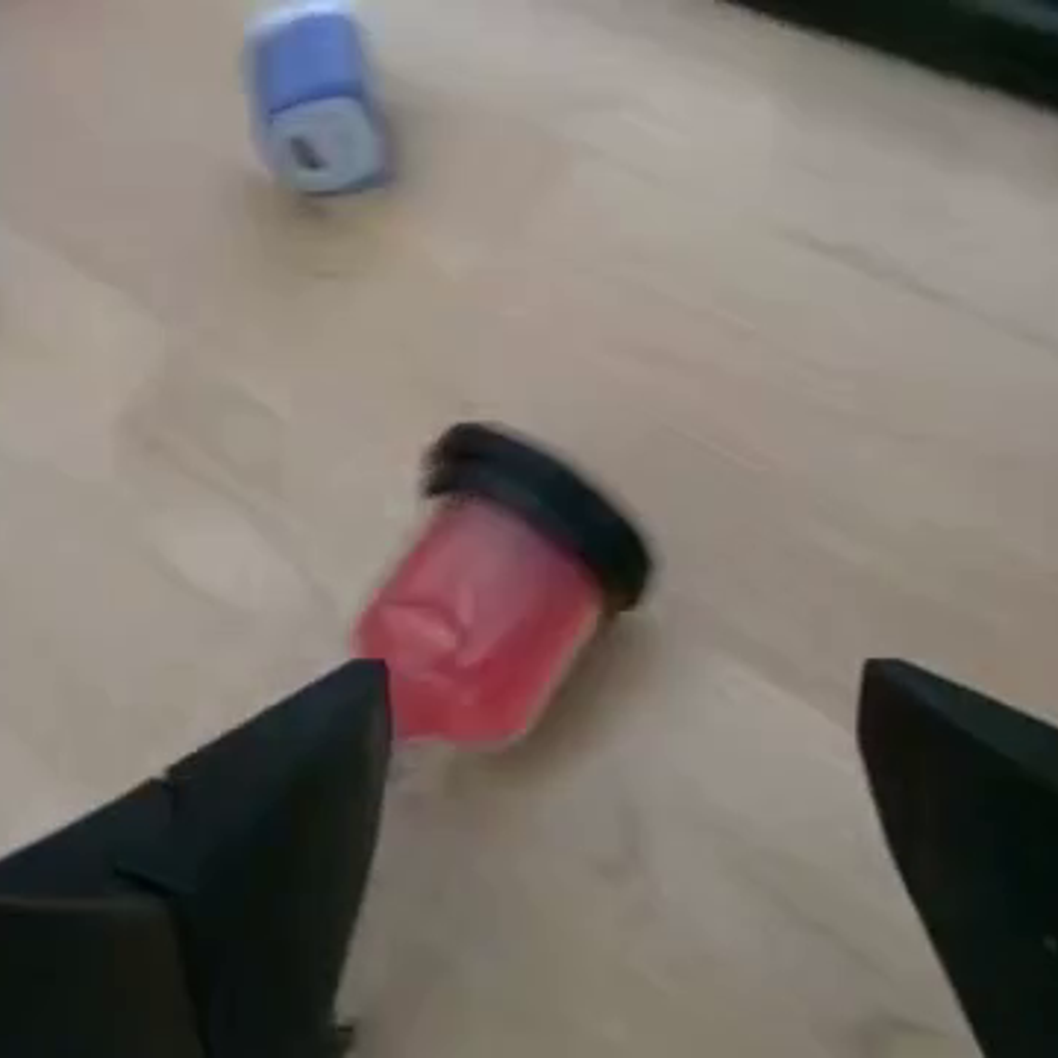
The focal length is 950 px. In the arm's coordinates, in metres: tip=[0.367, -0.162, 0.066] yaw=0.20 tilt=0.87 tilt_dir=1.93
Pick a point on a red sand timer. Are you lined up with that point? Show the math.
Red sand timer: pixel (489, 598)
Spot straight below the gripper: (662, 819)
Error right in the image ≈ -0.022 m
Error up in the image ≈ 0.025 m
Image right, in the arm's axes = (cos(yaw), sin(yaw)) = (cos(0.20), sin(0.20)) = (0.980, 0.199)
Image up, in the arm's axes = (-sin(yaw), cos(yaw)) = (-0.199, 0.980)
Move = error right × image right + error up × image up = -0.022 × (0.980, 0.199) + 0.025 × (-0.199, 0.980) = (-0.027, 0.020) m
New position = tip + move = (0.367, -0.162) + (-0.027, 0.020) = (0.340, -0.142) m
Length of the move = √((-0.027)² + 0.020²) = 0.034 m
Lined up (within 0.02 m)? 0.034 ≥ 0.02, so no
